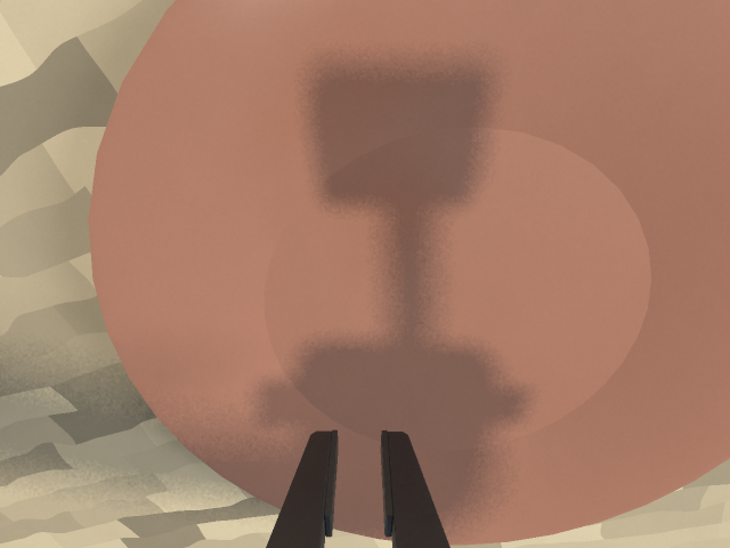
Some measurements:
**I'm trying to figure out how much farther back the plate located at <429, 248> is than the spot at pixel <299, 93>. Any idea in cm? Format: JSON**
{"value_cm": 2.3}

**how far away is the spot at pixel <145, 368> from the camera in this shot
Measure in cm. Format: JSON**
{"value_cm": 11.8}

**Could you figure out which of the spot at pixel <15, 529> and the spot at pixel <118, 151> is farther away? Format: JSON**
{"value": "spot at pixel <15, 529>"}

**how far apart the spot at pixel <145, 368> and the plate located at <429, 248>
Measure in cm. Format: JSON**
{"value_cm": 10.2}

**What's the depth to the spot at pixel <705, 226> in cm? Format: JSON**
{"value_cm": 9.4}

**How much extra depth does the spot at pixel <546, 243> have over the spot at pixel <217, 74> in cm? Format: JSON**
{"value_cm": 2.4}

